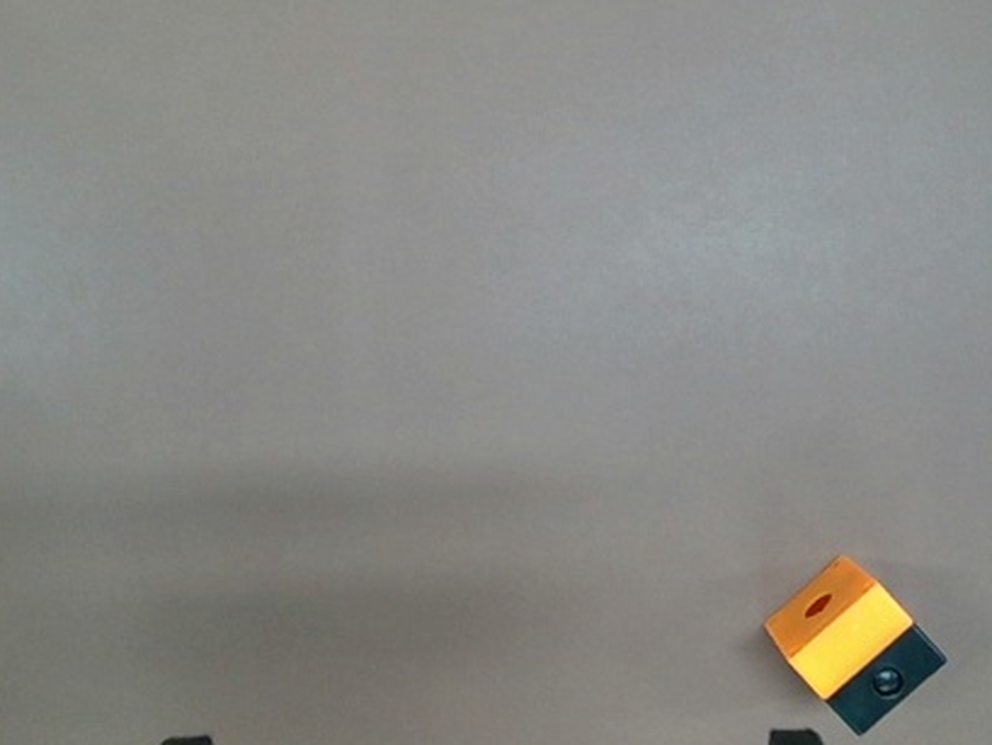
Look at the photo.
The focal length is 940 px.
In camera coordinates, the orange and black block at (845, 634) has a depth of 55.5 centimeters.
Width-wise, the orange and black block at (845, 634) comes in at 9.0 centimeters.
